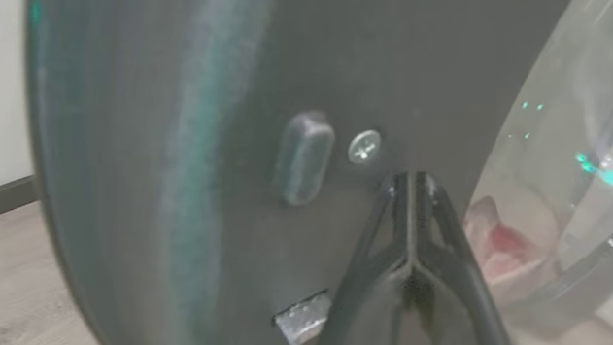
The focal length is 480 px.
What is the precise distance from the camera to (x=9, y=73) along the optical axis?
2.609 feet

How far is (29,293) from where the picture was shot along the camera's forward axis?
29.70 inches

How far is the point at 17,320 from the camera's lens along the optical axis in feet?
2.372

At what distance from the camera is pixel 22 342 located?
69.8 centimetres

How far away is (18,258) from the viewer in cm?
79.8
